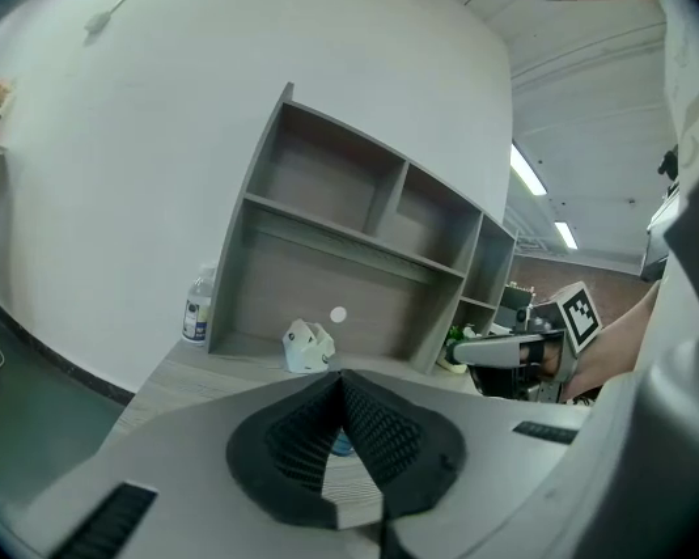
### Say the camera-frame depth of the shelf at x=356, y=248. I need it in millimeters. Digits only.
555

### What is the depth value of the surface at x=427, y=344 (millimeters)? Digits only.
636

